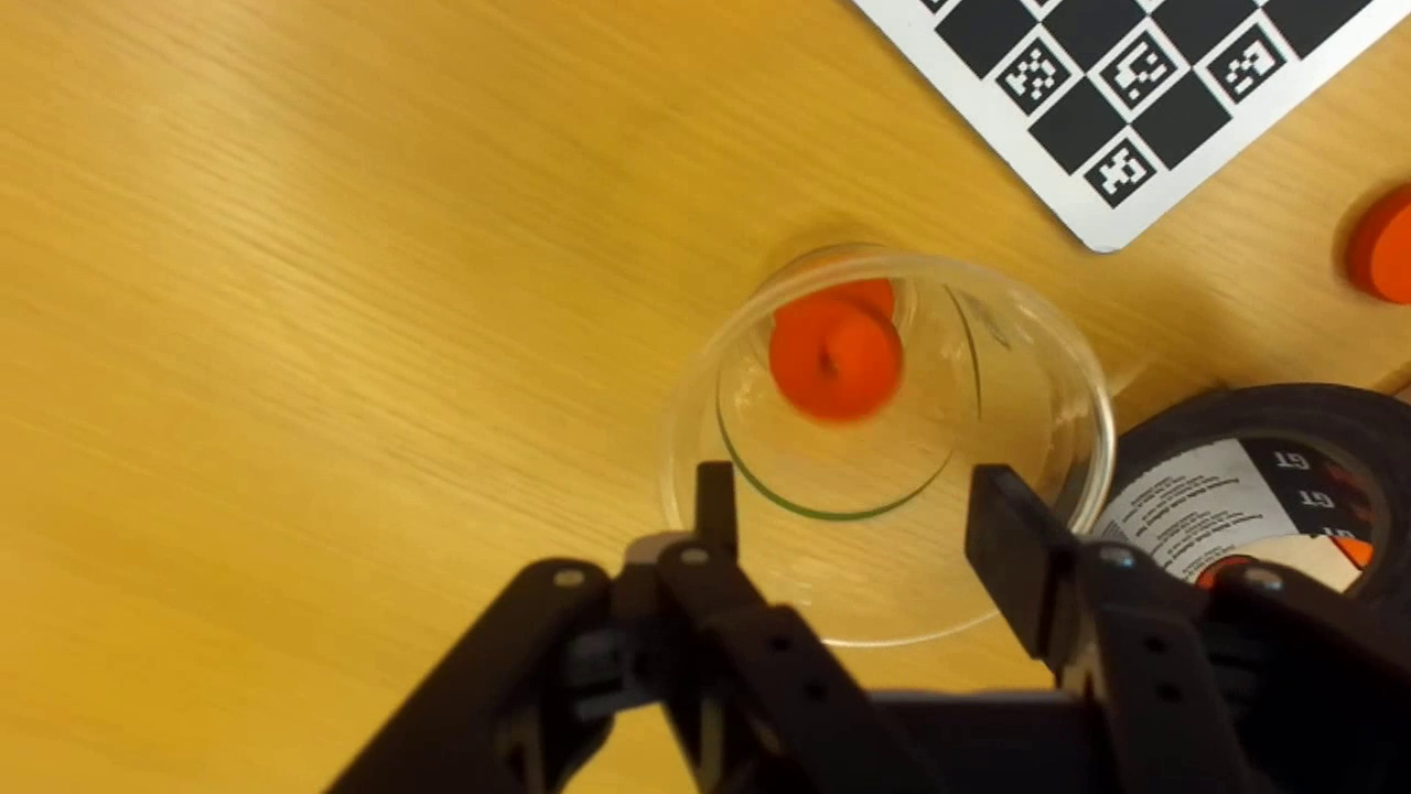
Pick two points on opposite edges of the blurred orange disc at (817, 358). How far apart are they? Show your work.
Physical size ≈ 4.0 cm
Edges: (768, 368), (901, 343)
Size in the image = √((901 - 768)² + (368 - 343)²) = 135 px
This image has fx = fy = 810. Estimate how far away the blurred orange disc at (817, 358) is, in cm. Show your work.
Depth = focal length × physical size / size in the image = 810 × 4.0 / 135 = 24.0 cm
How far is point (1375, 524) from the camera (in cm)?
20.6
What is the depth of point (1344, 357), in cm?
27.2
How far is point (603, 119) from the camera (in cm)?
24.4
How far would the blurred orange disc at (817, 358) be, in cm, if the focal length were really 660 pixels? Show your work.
Depth = focal length × physical size / size in the image = 660 × 4.0 / 135 = 19.6 cm
